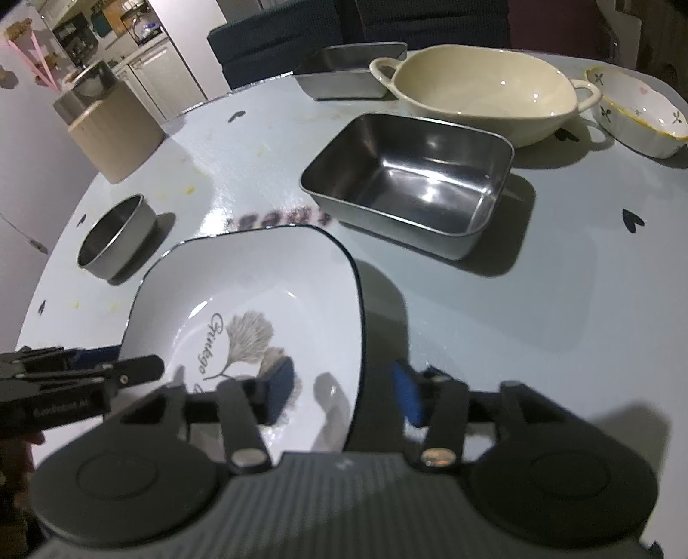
1. How far is the point at (400, 272) from where the picture was taken, in millimetres? Reply in plain English.
It's 221 mm away.
2. Estimate the distance that separates the point at (535, 101) and the rectangular steel tray at (412, 181). I need it in millimetres. Reply in plain English.
My estimate is 185 mm.
3. delta depth the point at (115, 93) vs the point at (526, 69), in millimetres? Reply in plain English.
Roughly 95 mm.
4. The point at (400, 272) from the point at (115, 93), distance, in millimetres? Reply in plain English.
Estimated: 539 mm.
5. Between the point at (468, 154) and the point at (310, 256), what's closest to the camera? Reply in plain English.
Going with the point at (310, 256).
6. Compute the depth of the rectangular steel tray at (412, 181) in camera coordinates. I need it in millimetres. Reply in plain English.
Roughly 263 mm from the viewpoint.
7. How far is the point at (532, 178) from me, looking through this camera, in millimetres? Reply in plain English.
About 231 mm from the camera.
